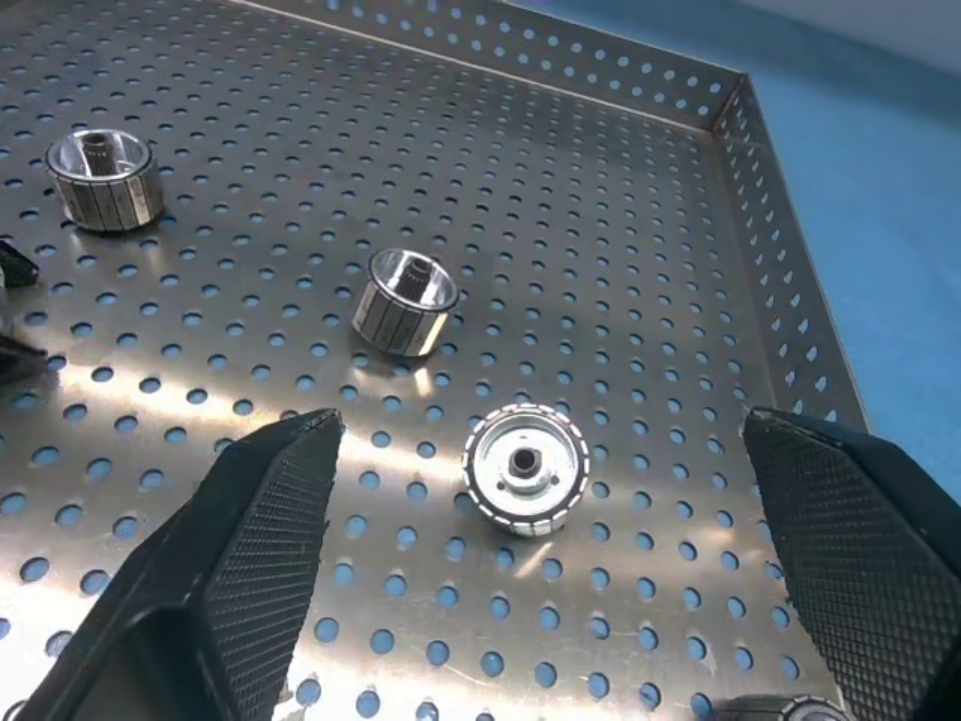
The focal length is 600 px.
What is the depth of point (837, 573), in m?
0.08
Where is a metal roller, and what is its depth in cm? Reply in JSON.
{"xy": [105, 171], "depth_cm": 23.2}
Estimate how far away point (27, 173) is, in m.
0.25
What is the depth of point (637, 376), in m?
0.26
